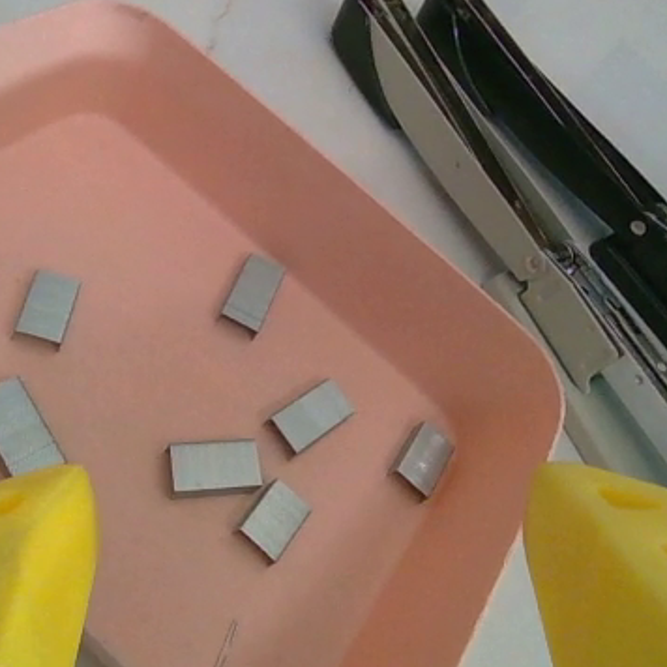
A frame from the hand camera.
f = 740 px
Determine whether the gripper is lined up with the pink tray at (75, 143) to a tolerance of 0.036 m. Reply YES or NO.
NO
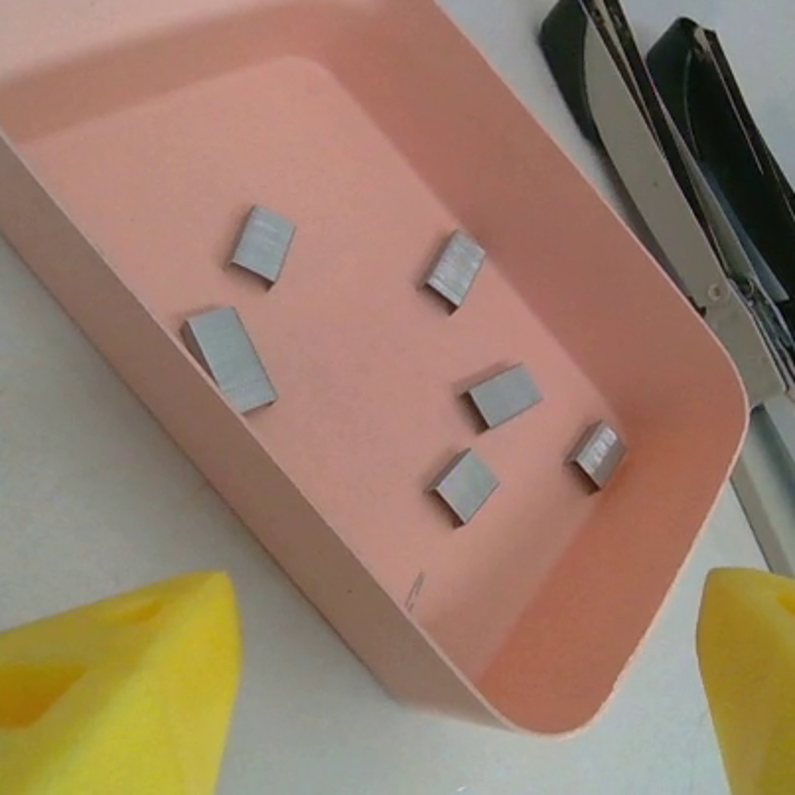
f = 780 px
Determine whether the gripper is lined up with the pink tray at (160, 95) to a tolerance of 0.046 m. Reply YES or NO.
NO
